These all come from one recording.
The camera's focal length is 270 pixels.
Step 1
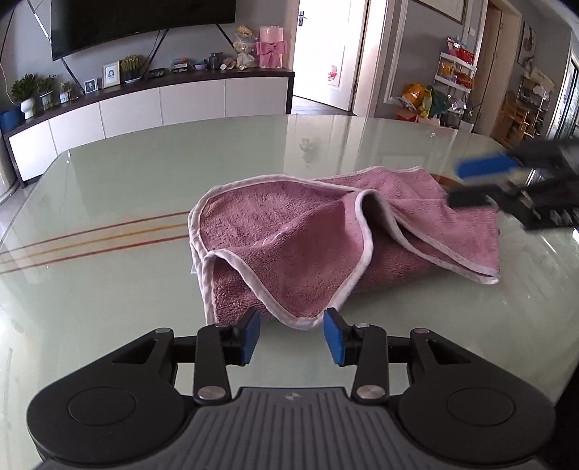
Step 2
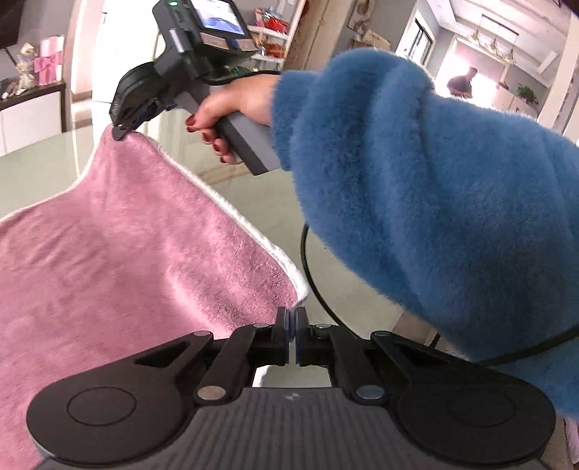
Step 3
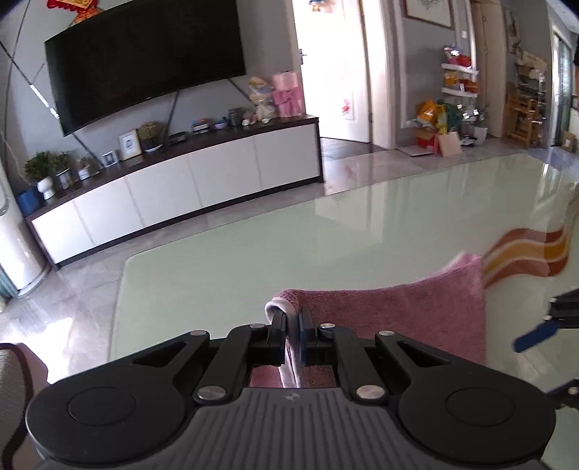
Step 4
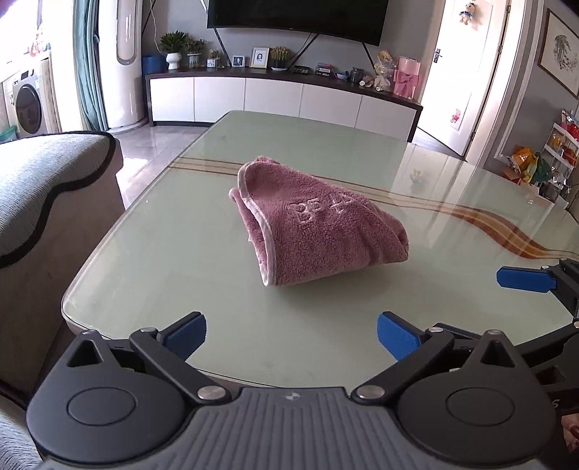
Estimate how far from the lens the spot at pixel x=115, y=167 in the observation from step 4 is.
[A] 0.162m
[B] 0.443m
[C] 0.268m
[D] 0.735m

D

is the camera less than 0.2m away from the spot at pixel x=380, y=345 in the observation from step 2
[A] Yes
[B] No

A

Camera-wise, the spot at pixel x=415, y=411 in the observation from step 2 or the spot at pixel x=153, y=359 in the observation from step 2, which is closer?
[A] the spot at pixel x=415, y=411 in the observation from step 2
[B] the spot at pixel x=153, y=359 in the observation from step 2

A

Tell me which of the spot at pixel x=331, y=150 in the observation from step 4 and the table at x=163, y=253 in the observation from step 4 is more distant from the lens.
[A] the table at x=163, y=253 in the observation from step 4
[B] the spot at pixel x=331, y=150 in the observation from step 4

B

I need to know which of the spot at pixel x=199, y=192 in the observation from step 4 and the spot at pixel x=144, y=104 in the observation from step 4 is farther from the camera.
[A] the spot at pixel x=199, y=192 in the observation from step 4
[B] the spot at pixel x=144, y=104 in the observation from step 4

B

